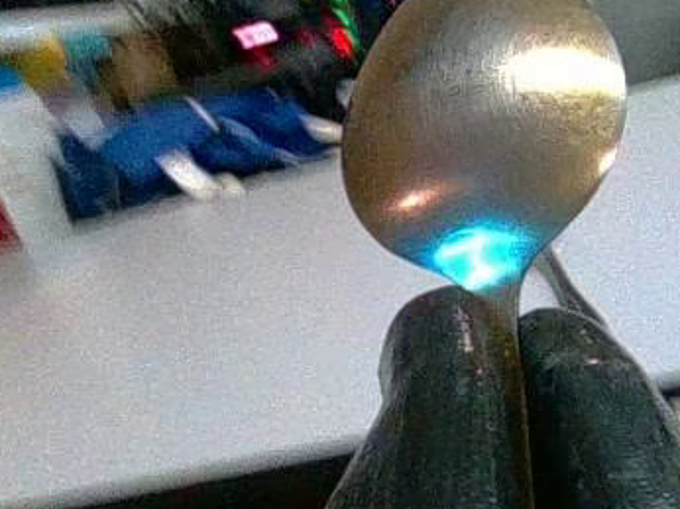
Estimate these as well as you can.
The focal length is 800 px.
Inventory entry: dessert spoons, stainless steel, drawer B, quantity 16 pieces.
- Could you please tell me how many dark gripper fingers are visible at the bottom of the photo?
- Two gripper fingers
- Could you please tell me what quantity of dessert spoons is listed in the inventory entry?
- 16 pieces
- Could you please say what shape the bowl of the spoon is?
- The bowl of the spoon is a rounded oval.
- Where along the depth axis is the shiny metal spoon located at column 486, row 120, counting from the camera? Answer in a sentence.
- It's about 0.112 meters away.
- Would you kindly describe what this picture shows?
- A metal spoon is held upright between dark gripper fingers above a white surface, with a blurry blue item and other clutter in the background.
